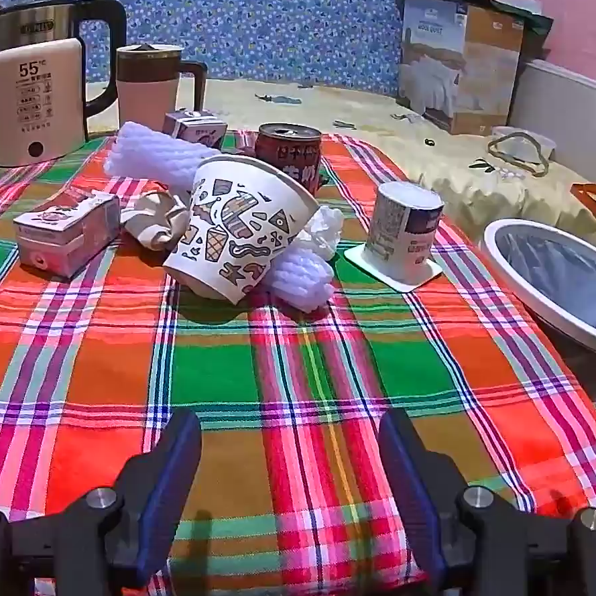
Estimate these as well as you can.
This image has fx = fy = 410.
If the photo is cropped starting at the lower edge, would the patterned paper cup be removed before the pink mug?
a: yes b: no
a

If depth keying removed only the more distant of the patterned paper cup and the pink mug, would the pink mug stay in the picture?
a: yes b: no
b

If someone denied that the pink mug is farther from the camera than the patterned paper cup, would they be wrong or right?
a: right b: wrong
b

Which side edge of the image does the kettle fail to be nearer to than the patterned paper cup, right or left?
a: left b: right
b

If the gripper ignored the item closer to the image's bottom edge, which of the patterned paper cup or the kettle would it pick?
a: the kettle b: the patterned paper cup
a

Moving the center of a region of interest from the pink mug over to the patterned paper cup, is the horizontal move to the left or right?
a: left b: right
b

